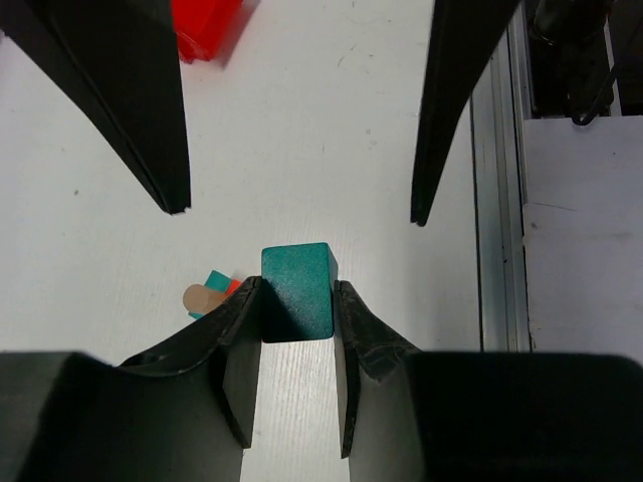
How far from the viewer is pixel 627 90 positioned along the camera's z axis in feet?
1.264

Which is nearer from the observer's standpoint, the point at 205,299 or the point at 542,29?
the point at 205,299

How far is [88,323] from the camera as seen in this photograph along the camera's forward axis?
0.449 meters

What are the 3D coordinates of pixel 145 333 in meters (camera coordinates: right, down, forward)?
(-0.185, 0.097, 0.429)

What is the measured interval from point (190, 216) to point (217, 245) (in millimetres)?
52

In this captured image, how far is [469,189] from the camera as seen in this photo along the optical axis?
15.44 inches

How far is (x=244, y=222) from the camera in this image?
0.439 m

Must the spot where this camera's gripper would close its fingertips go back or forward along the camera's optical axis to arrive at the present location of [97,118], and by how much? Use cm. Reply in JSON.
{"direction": "back", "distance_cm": 3.9}

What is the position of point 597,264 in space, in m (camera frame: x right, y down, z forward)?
(0.251, 0.018, 0.345)

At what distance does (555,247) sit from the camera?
0.356m

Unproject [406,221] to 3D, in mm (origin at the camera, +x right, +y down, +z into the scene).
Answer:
(93, -24, 398)

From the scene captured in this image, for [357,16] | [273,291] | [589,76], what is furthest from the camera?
[357,16]

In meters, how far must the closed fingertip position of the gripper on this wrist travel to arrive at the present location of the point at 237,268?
0.287

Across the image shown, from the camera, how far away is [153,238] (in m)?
0.460

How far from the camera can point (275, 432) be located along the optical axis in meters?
0.090

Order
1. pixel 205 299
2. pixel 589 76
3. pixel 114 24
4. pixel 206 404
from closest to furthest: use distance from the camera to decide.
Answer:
pixel 206 404 < pixel 114 24 < pixel 205 299 < pixel 589 76

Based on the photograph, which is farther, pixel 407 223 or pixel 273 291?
pixel 407 223

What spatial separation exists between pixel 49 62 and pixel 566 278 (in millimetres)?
391

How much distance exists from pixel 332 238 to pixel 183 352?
339 mm

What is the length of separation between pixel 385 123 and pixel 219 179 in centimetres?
19.9

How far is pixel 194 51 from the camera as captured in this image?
1.641 feet

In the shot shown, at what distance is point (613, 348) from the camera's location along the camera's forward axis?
0.326 metres

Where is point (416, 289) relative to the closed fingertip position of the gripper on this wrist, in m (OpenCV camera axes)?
(0.104, 0.026, 0.229)

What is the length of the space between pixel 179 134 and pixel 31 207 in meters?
0.497

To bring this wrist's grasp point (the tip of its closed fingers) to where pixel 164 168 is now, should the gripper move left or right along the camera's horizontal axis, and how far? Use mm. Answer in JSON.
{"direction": "left", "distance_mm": 45}

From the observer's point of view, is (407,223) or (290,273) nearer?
(290,273)

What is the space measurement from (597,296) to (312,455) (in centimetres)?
36.3
